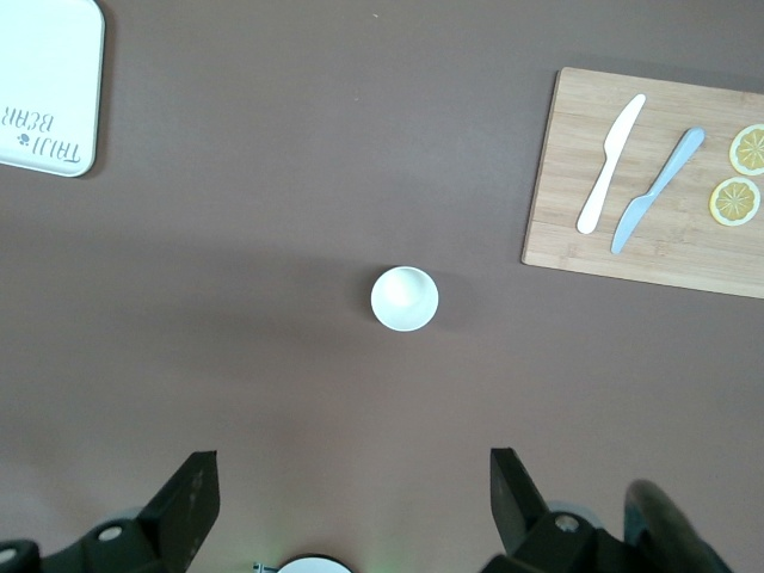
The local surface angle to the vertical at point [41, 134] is 89 degrees.
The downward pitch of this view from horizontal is 79 degrees.
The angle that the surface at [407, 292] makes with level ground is 5 degrees.
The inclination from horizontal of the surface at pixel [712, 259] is 1 degree.
